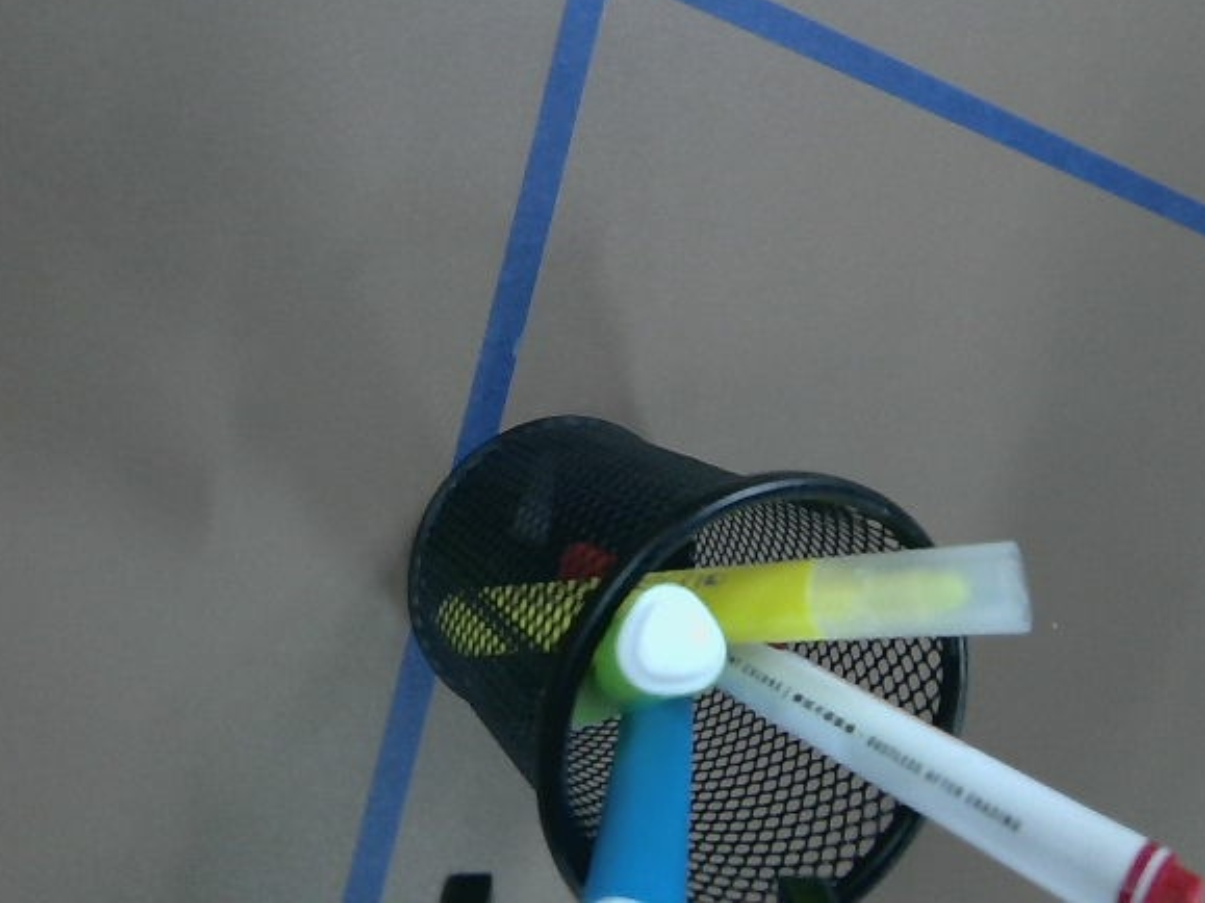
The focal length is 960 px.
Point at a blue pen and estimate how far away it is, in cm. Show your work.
Position in the image: (642, 852)
Endpoints: (606, 798), (689, 801)
Span in the image = √((689 − 606)² + (801 − 798)²) = 83 px
Physical span ≈ 1.2 cm
Distance from the camera = focal length × physical span / span in the image = 960 × 1.2 / 83 = 13.9 cm
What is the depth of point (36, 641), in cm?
20.9
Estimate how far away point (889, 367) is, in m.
0.293
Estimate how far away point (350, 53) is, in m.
0.220
